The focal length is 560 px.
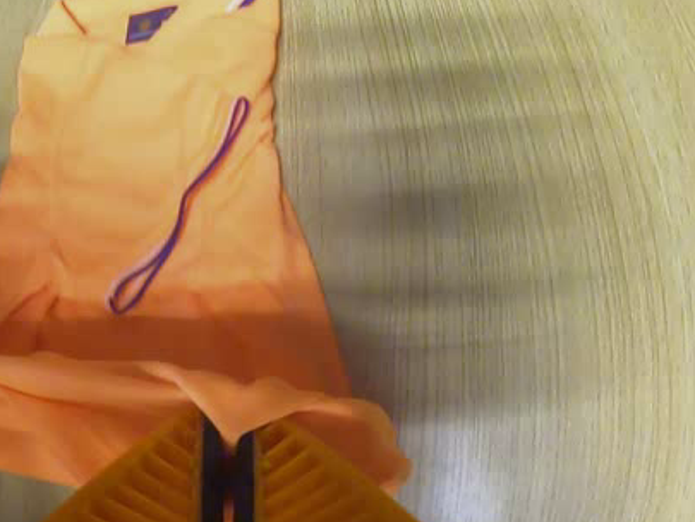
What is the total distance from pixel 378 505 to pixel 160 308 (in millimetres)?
196

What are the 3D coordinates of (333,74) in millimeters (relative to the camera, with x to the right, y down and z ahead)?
(-5, -127, 318)

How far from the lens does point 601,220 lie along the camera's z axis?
27.3 centimetres

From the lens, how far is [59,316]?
268mm

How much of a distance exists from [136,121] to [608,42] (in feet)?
1.014

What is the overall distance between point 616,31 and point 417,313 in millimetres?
243

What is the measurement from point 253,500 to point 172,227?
0.205m

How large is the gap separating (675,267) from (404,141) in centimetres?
17.3

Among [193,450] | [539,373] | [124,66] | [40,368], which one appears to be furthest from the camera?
[124,66]

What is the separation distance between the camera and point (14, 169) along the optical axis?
31.0 cm

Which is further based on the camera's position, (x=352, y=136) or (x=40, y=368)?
(x=352, y=136)

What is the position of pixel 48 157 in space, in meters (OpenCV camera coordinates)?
(-0.189, -0.073, 0.308)

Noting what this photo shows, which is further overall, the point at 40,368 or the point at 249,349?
the point at 249,349

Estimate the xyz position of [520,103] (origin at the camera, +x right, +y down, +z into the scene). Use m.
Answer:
(0.104, -0.097, 0.298)

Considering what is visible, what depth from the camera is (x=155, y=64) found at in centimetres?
32.2

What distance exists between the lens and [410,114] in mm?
304

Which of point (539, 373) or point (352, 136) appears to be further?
point (352, 136)

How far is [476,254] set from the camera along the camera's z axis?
27.6 centimetres

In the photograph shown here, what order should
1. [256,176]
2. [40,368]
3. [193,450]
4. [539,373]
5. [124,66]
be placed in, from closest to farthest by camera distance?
[193,450] → [40,368] → [539,373] → [256,176] → [124,66]

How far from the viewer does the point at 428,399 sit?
258 millimetres

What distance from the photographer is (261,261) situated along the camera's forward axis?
0.277 meters

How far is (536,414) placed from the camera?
0.248 meters

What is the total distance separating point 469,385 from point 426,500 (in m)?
0.066
